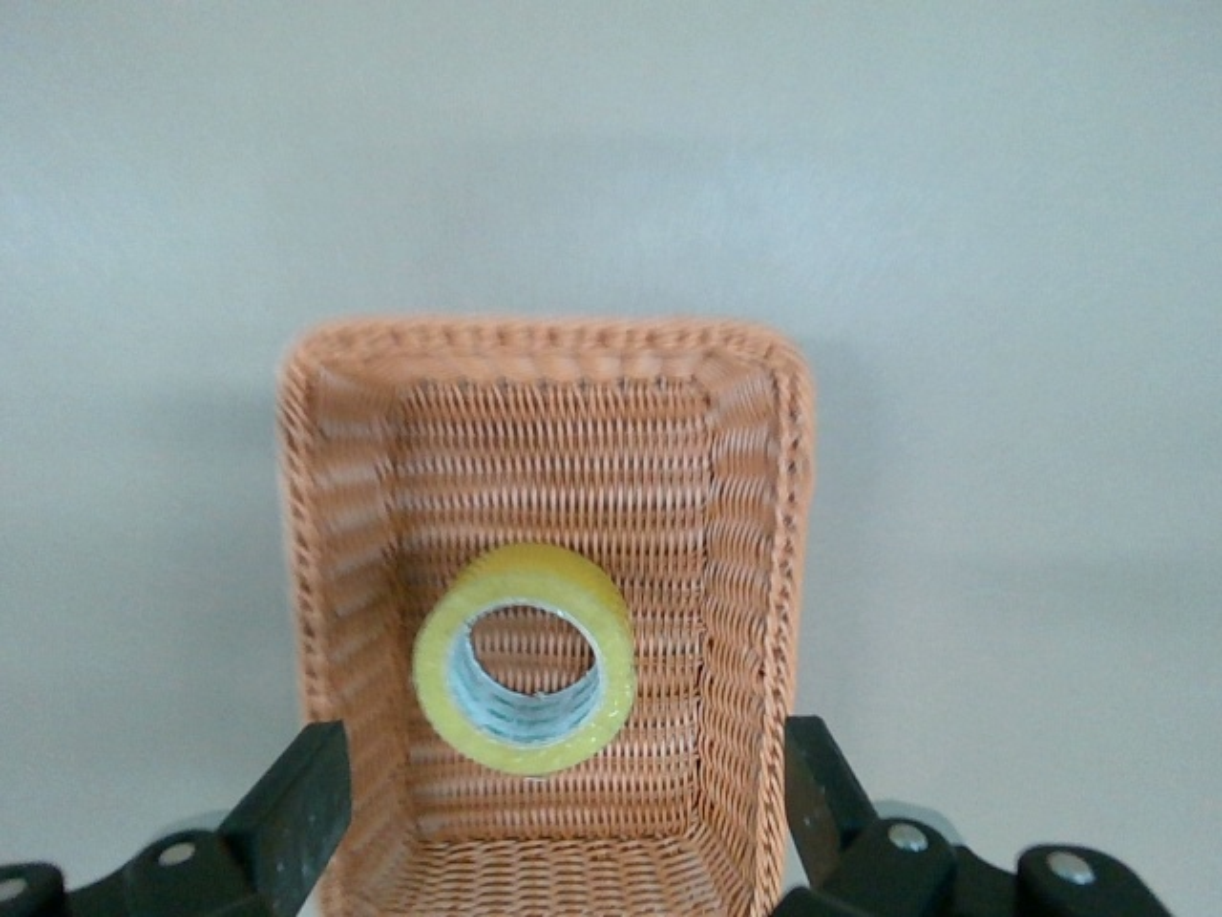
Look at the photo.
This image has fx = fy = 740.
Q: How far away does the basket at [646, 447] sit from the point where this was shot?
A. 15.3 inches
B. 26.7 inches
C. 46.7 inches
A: A.
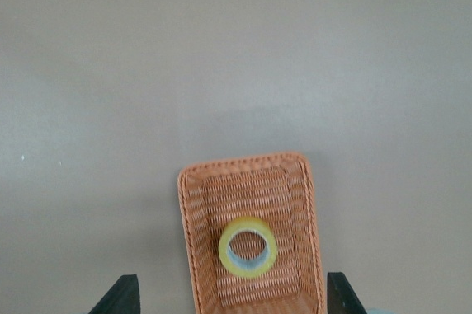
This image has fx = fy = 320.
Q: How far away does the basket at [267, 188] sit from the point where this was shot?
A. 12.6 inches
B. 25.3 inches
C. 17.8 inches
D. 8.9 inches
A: B.
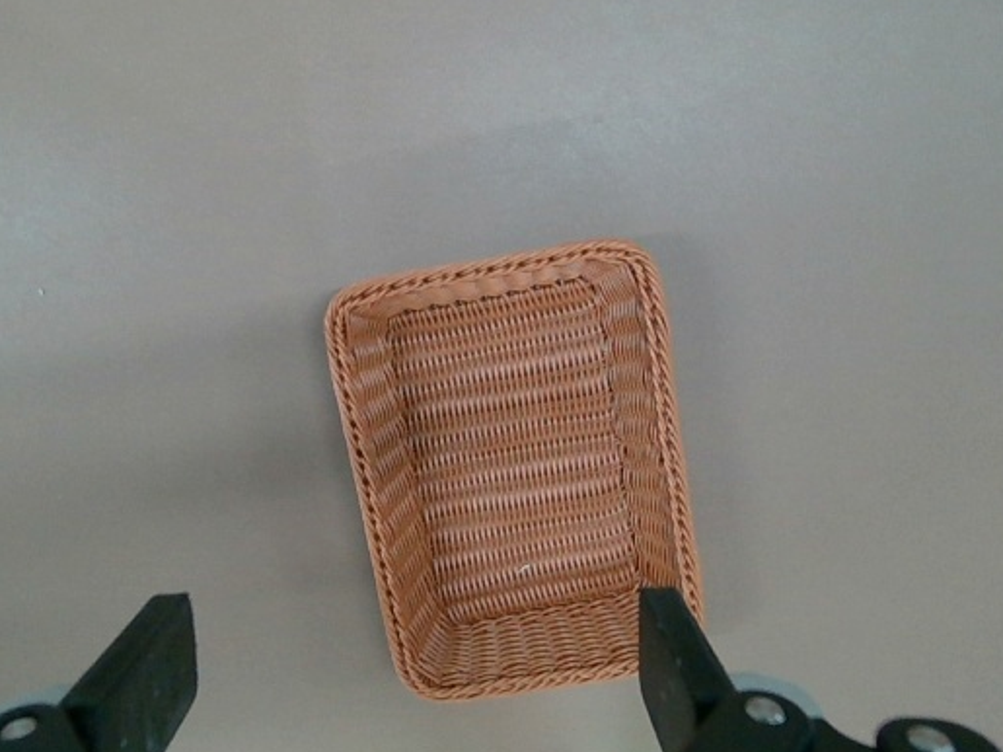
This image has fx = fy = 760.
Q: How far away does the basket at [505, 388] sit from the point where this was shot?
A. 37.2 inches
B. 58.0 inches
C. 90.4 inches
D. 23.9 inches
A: D.
